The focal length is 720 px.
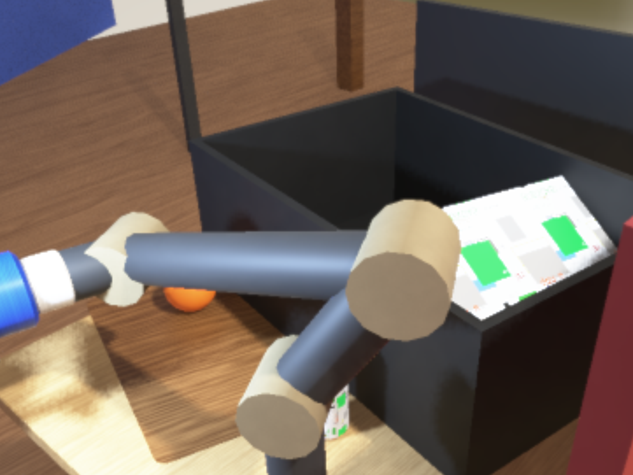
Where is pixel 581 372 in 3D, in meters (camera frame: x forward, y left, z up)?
(0.805, -0.306, -0.155)

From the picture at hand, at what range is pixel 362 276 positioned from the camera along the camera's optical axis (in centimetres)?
50.5

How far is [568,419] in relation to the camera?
83.8cm

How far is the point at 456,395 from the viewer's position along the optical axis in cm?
71.4

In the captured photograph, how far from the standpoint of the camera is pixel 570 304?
28.60 inches

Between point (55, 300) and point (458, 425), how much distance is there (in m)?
0.442

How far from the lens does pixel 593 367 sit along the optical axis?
24.0 centimetres

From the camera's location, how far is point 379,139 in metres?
1.288

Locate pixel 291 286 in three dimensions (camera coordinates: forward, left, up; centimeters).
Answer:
(59.8, 2.0, -4.1)

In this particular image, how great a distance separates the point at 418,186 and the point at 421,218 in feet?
2.538

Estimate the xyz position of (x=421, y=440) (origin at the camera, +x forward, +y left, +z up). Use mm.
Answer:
(798, -120, -232)

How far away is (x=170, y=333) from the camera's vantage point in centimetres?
104.0

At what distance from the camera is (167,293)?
106.1 centimetres

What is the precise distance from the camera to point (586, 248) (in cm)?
93.8
